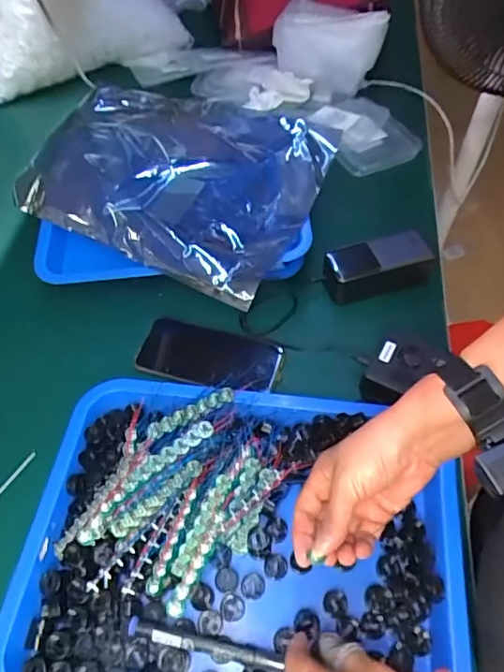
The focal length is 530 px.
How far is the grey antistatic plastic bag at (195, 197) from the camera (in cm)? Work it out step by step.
Edge pixels: (63, 120), (301, 229)
Real span across the view ≈ 31.2 cm
Span in the image = √((301 − 63)² + (229 − 120)²) = 262 px
Distance = focal length × real span ÷ span in the image = 530 × 31.2 ÷ 262 = 63.1 cm
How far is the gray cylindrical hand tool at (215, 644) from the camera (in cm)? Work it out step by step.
Edge pixels: (128, 626), (284, 664)
Real span across the view ≈ 13.2 cm
Span in the image = √((284 − 128)² + (664 − 626)²) = 161 px
Distance = focal length × real span ÷ span in the image = 530 × 13.2 ÷ 161 = 43.5 cm
